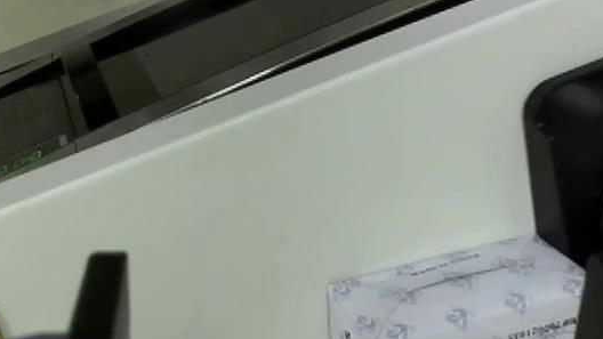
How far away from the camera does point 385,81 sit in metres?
0.351

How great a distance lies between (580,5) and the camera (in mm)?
368

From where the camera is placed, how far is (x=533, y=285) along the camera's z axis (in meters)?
0.370

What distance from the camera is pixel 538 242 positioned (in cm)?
39.8

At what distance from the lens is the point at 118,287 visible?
0.450 ft

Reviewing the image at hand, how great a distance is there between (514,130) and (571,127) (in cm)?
2.3

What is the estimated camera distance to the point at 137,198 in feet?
1.094

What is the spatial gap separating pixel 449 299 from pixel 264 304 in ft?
0.261

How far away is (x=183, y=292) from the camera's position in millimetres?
357

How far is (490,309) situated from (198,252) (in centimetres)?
12.4

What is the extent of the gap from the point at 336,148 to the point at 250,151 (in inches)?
1.47

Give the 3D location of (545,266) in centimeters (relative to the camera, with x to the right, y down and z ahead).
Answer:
(10.5, 4.3, 38.1)

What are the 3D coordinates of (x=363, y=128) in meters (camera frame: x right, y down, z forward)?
(0.025, -0.017, 0.356)

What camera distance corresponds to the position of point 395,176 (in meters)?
0.370

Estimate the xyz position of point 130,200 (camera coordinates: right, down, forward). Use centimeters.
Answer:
(-6.9, 1.2, 33.3)

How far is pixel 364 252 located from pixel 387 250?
0.011m

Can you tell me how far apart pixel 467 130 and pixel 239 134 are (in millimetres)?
102

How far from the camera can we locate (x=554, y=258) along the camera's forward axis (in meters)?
0.385
